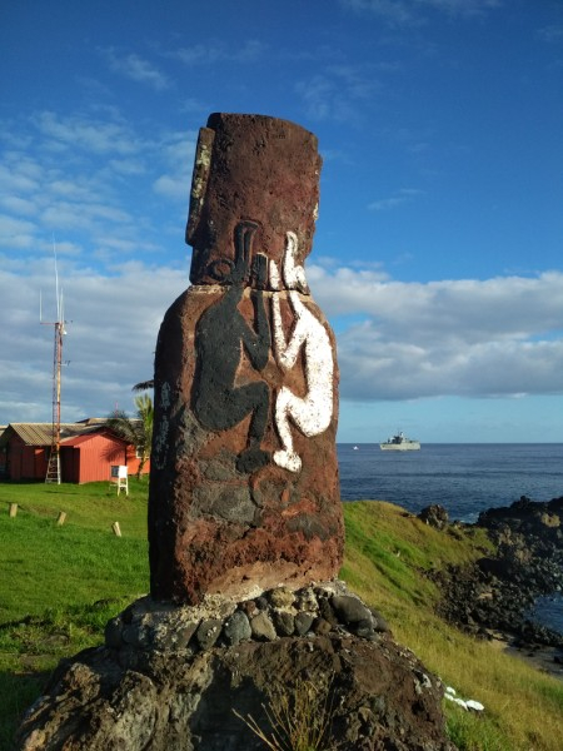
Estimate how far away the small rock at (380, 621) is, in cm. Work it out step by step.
Endpoints: (375, 610), (380, 632)
Real size ≈ 18.4 cm
Apparent size = sqrt((380 - 375)^2 + (632 - 610)^2) = 23 px
Focal length ≈ 740 px
Distance = focal length * real size / apparent size = 740 * 18.4 / 23 = 592.0 cm
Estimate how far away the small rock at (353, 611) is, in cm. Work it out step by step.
Endpoints: (333, 609), (369, 610)
Real size ≈ 27.6 cm
Apparent size = sqrt((369 - 333)^2 + (610 - 609)^2) = 36 px
Distance = focal length * real size / apparent size = 740 * 27.6 / 36 = 567.3 cm
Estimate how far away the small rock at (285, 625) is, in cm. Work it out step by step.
Endpoints: (283, 611), (283, 636)
Real size ≈ 18.5 cm
Apparent size = 636 - 611 = 25 px
Distance = focal length * real size / apparent size = 740 * 18.5 / 25 = 547.6 cm
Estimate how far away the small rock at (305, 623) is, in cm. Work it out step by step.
Endpoints: (303, 611), (303, 635)
Real size ≈ 18.2 cm
Apparent size = 635 - 611 = 24 px
Distance = focal length * real size / apparent size = 740 * 18.2 / 24 = 561.2 cm
